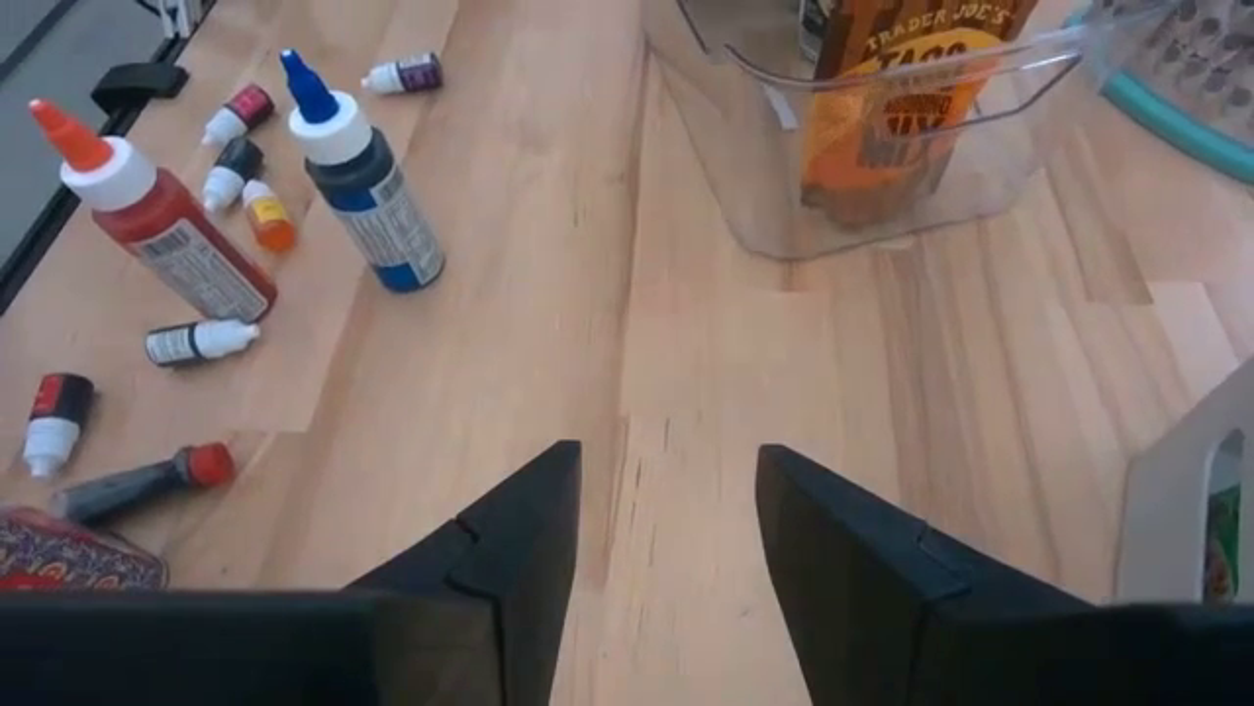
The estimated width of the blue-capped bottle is 3.2 centimetres.
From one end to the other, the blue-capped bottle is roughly 11.5 centimetres.
